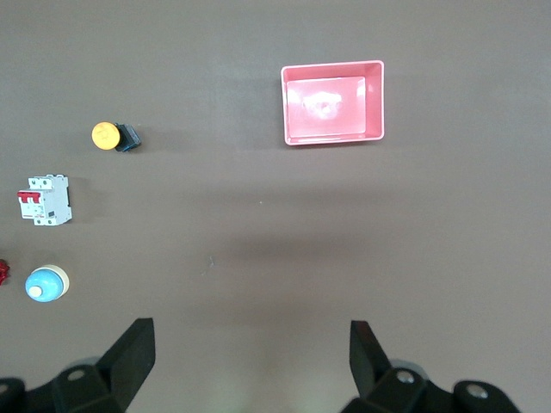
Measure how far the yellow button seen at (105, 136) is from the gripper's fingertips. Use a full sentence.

From the end effector fingertips to the yellow button seen at (105, 136) it is 41.9 centimeters.

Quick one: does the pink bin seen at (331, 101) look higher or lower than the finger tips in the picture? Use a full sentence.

In the picture, the pink bin seen at (331, 101) appears higher than the finger tips.

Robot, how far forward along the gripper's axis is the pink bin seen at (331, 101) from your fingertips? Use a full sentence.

The pink bin seen at (331, 101) lies ahead of the gripper tips, along the gripper axis, by 39.2 centimeters.

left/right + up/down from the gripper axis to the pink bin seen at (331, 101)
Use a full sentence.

Move the gripper 10.1 centimeters to the right and 18.5 centimeters up.

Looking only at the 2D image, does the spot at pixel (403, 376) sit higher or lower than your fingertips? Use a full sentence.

In the 2D image, the spot at pixel (403, 376) appears lower than the fingertips.

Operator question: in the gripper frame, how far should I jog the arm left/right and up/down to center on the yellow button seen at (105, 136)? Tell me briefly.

Go 23.1 centimeters to the left and 12.5 centimeters up.

